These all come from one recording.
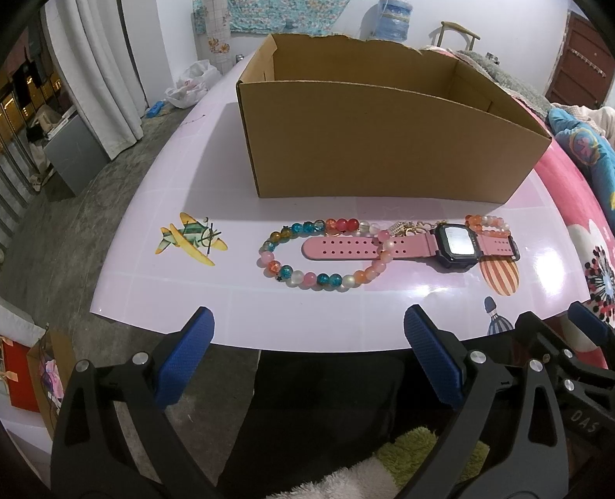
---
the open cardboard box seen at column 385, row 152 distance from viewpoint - 167 mm
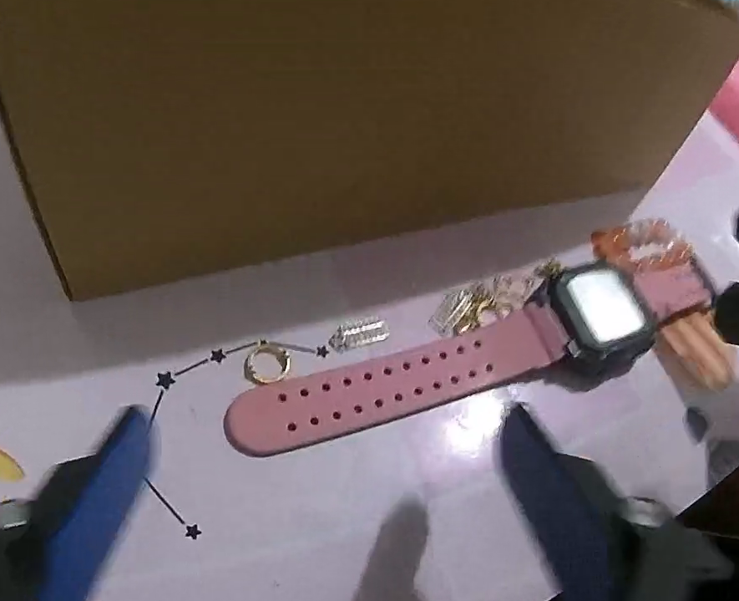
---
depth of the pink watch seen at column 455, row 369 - 163 mm
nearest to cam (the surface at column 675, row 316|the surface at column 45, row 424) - the surface at column 45, row 424
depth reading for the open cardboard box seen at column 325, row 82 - 116 mm
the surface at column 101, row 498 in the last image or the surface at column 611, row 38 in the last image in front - the surface at column 101, row 498 in the last image
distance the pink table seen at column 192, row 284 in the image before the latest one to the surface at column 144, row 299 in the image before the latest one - 48 mm
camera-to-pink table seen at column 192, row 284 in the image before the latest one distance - 173 mm
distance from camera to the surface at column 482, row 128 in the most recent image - 156 mm
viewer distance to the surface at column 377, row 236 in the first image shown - 190 mm
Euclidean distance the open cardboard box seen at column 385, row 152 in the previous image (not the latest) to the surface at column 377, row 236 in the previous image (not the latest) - 69 mm
